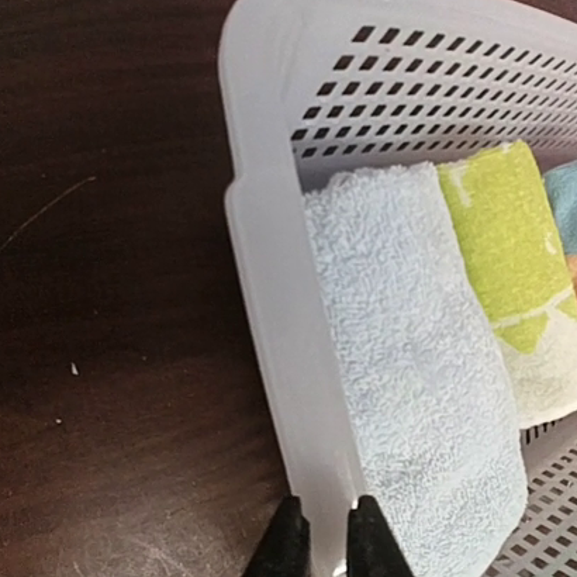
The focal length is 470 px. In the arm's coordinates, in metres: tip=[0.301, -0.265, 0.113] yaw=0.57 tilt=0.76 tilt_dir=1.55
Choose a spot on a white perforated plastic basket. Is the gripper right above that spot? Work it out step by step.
White perforated plastic basket: pixel (356, 66)
Going straight down, the gripper lands at: (325, 515)
Error right in the image ~ 0.022 m
Error up in the image ~ 0.129 m
Image right, in the arm's axes = (cos(yaw), sin(yaw)) = (cos(0.57), sin(0.57)) = (0.842, 0.540)
Image up, in the arm's axes = (-sin(yaw), cos(yaw)) = (-0.540, 0.842)
Move = error right * image right + error up * image up = 0.022 * (0.842, 0.540) + 0.129 * (-0.540, 0.842) = (-0.051, 0.120) m
New position = tip + move = (0.301, -0.265) + (-0.051, 0.120) = (0.250, -0.145) m
Distance to move = sqrt((-0.051)**2 + 0.120**2) = 0.130 m
Lined up (within 0.02 m)? 0.130 >= 0.02, so no
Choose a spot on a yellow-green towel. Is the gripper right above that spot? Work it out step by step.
Yellow-green towel: pixel (494, 190)
Going straight down, the gripper lands at: (325, 515)
Error right in the image ~ 0.100 m
Error up in the image ~ 0.104 m
Image right, in the arm's axes = (cos(yaw), sin(yaw)) = (cos(0.57), sin(0.57)) = (0.842, 0.540)
Image up, in the arm's axes = (-sin(yaw), cos(yaw)) = (-0.540, 0.842)
Move = error right * image right + error up * image up = 0.100 * (0.842, 0.540) + 0.104 * (-0.540, 0.842) = (0.028, 0.142) m
New position = tip + move = (0.301, -0.265) + (0.028, 0.142) = (0.329, -0.123) m
Distance to move = sqrt(0.028**2 + 0.142**2) = 0.145 m
Lined up (within 0.02 m)? 0.145 >= 0.02, so no
